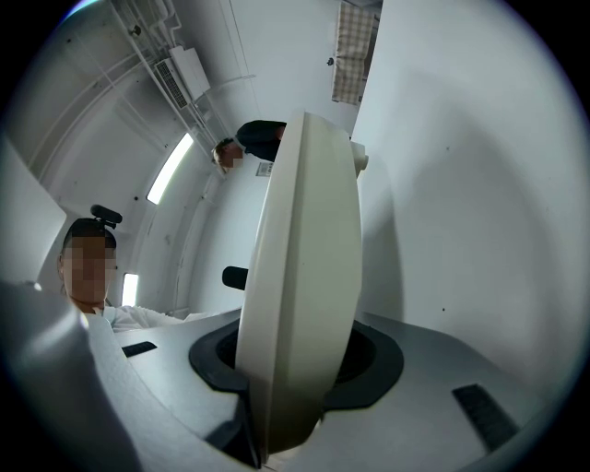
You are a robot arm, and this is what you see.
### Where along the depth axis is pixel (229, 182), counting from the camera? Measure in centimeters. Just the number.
316.5

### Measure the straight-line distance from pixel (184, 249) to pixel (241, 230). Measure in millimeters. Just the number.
1171

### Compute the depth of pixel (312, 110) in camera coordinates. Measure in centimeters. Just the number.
219.0

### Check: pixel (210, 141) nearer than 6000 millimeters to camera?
yep

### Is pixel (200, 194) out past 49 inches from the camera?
yep

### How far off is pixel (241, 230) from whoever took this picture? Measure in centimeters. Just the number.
276.6

